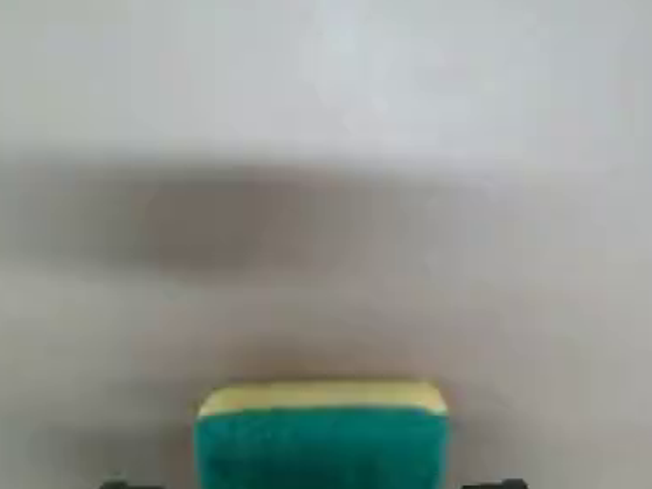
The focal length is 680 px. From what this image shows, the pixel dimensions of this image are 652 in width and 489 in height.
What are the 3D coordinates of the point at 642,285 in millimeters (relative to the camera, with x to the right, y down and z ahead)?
(100, 13, 207)

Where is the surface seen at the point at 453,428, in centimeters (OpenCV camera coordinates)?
(4.1, 5.9, 21.2)

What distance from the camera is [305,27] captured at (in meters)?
0.194

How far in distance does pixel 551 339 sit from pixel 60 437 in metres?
0.156

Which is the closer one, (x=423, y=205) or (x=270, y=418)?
(x=270, y=418)

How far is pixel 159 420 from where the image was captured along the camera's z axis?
0.210m

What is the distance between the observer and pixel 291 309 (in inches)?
8.09

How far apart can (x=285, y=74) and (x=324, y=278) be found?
60mm

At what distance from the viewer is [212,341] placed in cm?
20.6

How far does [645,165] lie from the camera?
202 mm

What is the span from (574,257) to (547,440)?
2.39 inches

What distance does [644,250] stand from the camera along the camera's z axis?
20.5 cm

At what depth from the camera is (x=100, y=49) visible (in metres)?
0.194

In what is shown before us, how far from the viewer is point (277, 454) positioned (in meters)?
0.180

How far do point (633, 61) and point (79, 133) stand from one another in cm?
16.2

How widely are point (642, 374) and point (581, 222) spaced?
0.055m

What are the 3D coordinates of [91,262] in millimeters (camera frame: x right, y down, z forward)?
(-69, 6, 202)

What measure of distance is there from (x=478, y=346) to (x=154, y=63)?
12.7 cm

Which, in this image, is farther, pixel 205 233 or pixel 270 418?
pixel 205 233

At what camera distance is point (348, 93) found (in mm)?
197
